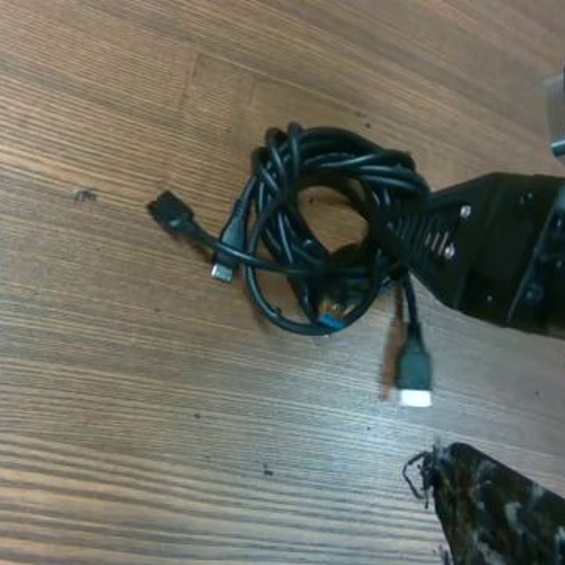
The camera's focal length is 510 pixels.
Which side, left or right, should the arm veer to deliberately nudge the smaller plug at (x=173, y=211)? Left
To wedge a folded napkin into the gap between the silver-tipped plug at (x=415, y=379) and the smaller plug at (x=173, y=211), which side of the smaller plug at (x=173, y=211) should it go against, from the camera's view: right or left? Right
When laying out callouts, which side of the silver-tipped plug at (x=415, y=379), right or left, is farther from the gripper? Right
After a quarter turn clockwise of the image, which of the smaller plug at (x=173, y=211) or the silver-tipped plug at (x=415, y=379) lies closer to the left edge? The silver-tipped plug
